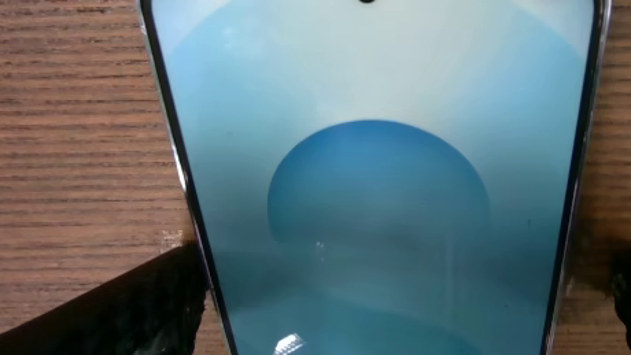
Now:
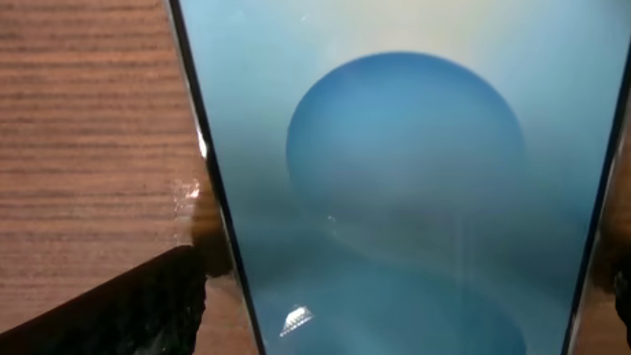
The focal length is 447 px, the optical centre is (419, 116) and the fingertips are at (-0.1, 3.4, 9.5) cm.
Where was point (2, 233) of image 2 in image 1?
out of view
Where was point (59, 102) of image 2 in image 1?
[52, 161]
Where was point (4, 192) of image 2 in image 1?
out of view
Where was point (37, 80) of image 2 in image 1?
[32, 141]
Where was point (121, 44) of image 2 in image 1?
[112, 108]
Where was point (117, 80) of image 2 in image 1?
[108, 140]
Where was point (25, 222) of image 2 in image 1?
[14, 273]
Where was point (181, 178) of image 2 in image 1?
[168, 230]
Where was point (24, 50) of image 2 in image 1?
[19, 114]
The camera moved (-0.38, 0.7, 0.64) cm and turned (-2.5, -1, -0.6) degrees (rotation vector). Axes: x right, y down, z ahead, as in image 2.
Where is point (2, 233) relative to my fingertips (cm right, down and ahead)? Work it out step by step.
Match in image 1: out of view, so can't triangulate
Depth ≈ 9.8 cm
Right of the camera ≈ -9.3 cm
Down from the camera ≈ 2.6 cm
Offset = (right, down, depth) - fingertips = (-9.3, 2.6, 9.8) - (-0.1, 3.4, 9.5) = (-9.2, -0.8, 0.3) cm
Would the fingertips close on that exact spot? no
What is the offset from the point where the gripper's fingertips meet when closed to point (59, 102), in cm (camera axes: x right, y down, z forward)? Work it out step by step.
Match in image 1: (52, 161)
Lens distortion: small
Corrected for the turn = (52, 161) rotated by (2.5, 1, 0.6) degrees = (66, 137)
Parallax in y = 137 - 102 = 35 px
Pixels from centre = 137 - 116 = 21 px
Depth = (focal length × move down - pixels from centre × move ahead) / parallax = (447 × 0.7 - 21 × 0.64) / 35 = (312.9 - 13.44) / 35 = 299.46 / 35 = 8.6 cm
Right of the camera = (x - centre x) × depth / focal length = (59 - 419) × 8.6 / 447 = -6.9 cm
Down from the camera = (y - centre y) × depth / focal length = (102 - 116) × 8.6 / 447 = -0.3 cm
Offset = (right, down, depth) - fingertips = (-6.9, -0.3, 8.6) - (-0.1, 3.4, 9.5) = (-6.8, -3.7, -0.9) cm
Would the fingertips close on that exact spot? no
